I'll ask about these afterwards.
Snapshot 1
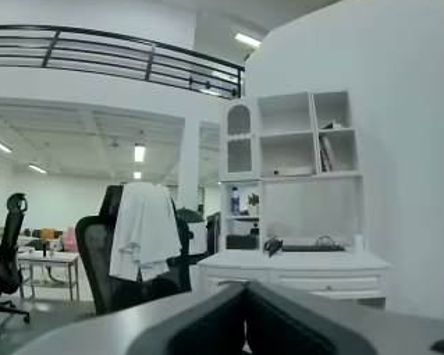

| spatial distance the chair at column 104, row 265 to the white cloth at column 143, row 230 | 0.21 m |
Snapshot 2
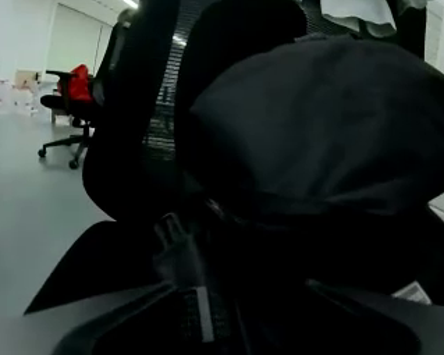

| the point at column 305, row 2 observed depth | 0.21 m |
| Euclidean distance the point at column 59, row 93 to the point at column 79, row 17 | 4.24 m |
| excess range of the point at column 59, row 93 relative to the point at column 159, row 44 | 1.04 m |
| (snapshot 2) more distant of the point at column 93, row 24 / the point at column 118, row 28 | the point at column 93, row 24 |
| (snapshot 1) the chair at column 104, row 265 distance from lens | 0.76 m |
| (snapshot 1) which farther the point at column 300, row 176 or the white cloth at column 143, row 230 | the point at column 300, row 176 |
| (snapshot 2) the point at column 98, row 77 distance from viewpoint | 1.25 m |
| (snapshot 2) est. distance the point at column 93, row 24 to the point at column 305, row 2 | 5.87 m |
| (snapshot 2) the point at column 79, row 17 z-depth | 3.52 m |
